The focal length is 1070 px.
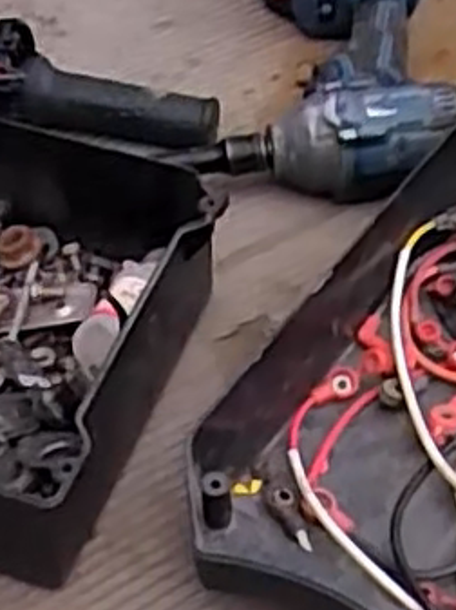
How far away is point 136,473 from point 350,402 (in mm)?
119

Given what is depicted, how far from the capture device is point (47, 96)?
68.2 cm

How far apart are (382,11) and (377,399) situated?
0.285 m

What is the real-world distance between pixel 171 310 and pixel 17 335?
0.089 meters

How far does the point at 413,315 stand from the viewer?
603 millimetres

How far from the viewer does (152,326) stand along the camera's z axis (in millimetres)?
529

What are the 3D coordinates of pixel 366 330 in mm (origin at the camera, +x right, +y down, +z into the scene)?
(77, 14, 592)

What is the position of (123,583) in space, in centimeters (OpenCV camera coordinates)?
(-5.0, 13.3, 50.4)

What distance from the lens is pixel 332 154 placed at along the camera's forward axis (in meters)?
0.643

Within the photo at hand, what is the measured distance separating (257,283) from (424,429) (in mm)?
144

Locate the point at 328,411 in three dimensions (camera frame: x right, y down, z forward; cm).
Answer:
(5.3, 5.7, 56.4)

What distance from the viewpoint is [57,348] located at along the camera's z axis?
58.2 centimetres

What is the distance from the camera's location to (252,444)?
54.7cm

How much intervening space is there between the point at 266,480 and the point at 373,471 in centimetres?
5.6

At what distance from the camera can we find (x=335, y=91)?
66.0 centimetres

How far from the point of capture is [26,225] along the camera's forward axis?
2.040ft

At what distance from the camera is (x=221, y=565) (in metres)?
0.435

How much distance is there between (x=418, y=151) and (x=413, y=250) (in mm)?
66
